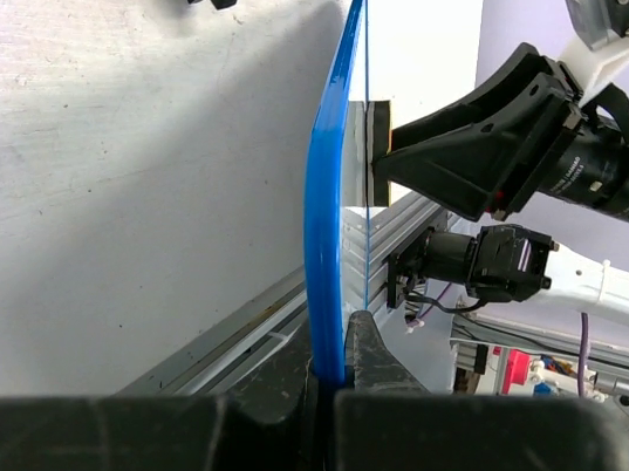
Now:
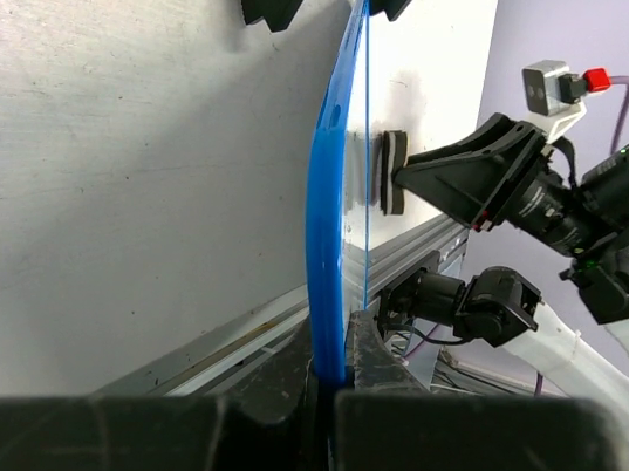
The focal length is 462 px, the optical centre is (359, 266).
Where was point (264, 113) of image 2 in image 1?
[234, 95]
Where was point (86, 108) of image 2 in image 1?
[28, 124]
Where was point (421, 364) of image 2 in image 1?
[437, 321]
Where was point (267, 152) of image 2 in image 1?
[244, 137]
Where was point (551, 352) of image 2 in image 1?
[572, 298]
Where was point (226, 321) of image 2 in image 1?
[224, 316]
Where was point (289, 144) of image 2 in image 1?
[268, 123]
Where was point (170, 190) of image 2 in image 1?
[141, 195]
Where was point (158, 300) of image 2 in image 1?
[147, 308]
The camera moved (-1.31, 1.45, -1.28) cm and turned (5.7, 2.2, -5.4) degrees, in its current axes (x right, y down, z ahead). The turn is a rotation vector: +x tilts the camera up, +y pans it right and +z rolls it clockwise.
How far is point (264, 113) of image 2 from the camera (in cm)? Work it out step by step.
Same point in image 1: (234, 95)
Lens distortion: small
With the camera's turn undone = (234, 95) rotated by (-5.7, -2.2, 5.4) degrees = (233, 133)
Disparity in x = 233 - 264 = -31 px
Pixels from centre = 233 - 359 = -126 px
Depth = (focal length × move right - pixels from centre × move ahead) / disparity = (462 × (-1.31) - (-126) × (-1.28)) / (-31) = (-605.22 - 161.28) / (-31) = -766.5 / (-31) = 24.7 cm
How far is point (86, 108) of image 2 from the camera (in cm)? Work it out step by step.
Same point in image 1: (28, 124)
Lens distortion: small
With the camera's turn undone = (28, 124) rotated by (-5.7, -2.2, 5.4) degrees = (23, 139)
Disparity in x = 23 - 86 = -63 px
Pixels from centre = 23 - 359 = -336 px
Depth = (focal length × move right - pixels from centre × move ahead) / disparity = (462 × (-1.31) - (-336) × (-1.28)) / (-63) = (-605.22 - 430.08) / (-63) = -1035.3 / (-63) = 16.4 cm
